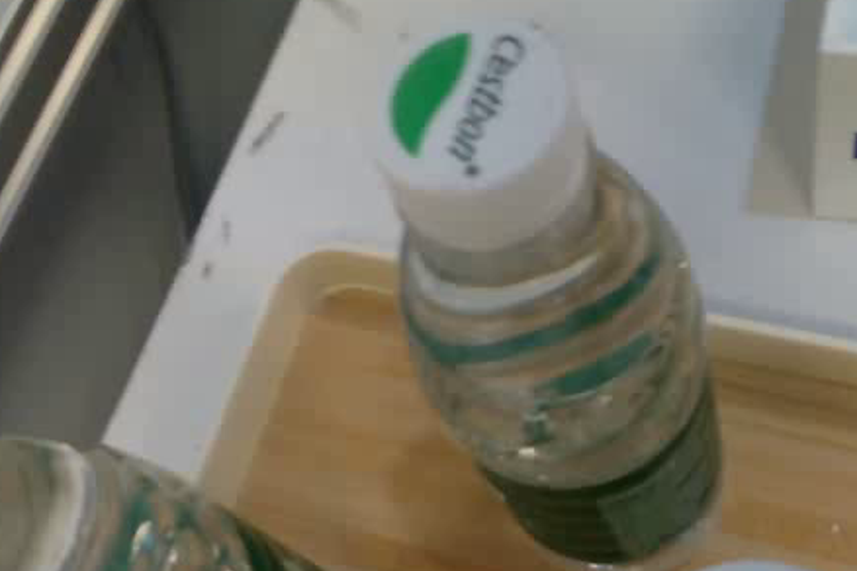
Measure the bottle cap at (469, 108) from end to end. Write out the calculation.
Actual size ≈ 3.3 cm
Edges: (442, 34), (518, 242)
Size in pixels = sqrt((518 - 442)^2 + (242 - 34)^2) = 221 px
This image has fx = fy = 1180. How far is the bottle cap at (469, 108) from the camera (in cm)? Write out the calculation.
Distance = focal length * actual size / size in pixels = 1180 * 3.3 / 221 = 17.6 cm
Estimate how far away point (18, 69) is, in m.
0.49
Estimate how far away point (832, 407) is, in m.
0.35
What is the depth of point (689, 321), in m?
0.23
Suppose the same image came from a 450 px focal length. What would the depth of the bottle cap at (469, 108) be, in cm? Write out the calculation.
Distance = focal length * actual size / size in pixels = 450 * 3.3 / 221 = 6.7 cm
